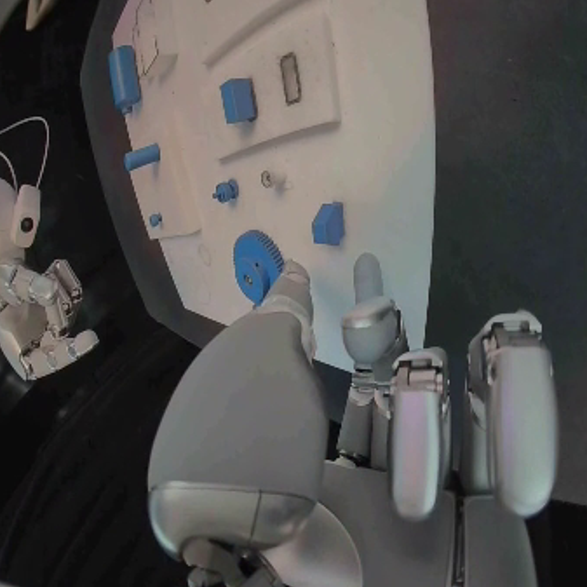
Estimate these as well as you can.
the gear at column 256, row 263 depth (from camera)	199 millimetres
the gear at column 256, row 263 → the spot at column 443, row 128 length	155 millimetres
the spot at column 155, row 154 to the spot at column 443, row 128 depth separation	127 millimetres
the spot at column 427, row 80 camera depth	90 millimetres
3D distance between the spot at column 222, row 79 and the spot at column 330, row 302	164 millimetres
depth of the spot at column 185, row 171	228 millimetres
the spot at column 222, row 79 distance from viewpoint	152 millimetres
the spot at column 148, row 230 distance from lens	323 millimetres
